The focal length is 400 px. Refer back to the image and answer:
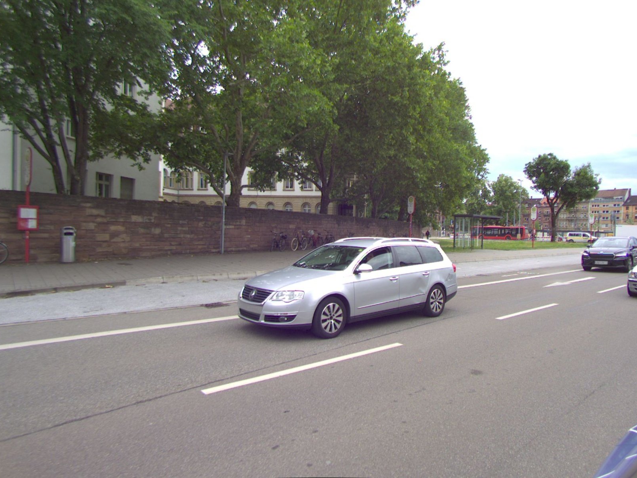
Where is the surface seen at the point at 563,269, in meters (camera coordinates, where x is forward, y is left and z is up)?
(18.47, -11.57, -1.39)

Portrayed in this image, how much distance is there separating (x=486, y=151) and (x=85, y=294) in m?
45.7

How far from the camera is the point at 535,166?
49.4 m

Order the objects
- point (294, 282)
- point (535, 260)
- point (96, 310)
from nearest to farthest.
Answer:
point (294, 282) → point (96, 310) → point (535, 260)

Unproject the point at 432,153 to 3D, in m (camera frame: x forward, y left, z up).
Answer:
(26.54, -7.73, 5.59)

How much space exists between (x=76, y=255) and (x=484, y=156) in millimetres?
37114

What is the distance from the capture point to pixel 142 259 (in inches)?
581

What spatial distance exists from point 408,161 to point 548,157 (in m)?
32.7

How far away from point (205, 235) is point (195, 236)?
0.54 m

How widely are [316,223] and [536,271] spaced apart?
1278cm

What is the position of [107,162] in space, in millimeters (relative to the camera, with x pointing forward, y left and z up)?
(24423, 12954, 4531)

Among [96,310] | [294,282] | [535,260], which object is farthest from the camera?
[535,260]

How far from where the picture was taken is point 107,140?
633 inches

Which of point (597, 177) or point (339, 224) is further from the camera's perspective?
point (597, 177)

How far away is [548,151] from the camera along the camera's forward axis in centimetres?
4786

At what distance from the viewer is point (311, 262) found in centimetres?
760

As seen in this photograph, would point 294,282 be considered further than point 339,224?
No

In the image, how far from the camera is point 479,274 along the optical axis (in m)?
15.9

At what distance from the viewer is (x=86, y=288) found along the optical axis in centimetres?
990

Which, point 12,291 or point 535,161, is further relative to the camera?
point 535,161

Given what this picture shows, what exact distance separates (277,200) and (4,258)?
49.0 meters

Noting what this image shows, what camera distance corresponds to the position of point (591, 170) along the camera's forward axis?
47.4 meters

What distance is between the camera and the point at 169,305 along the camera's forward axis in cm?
855
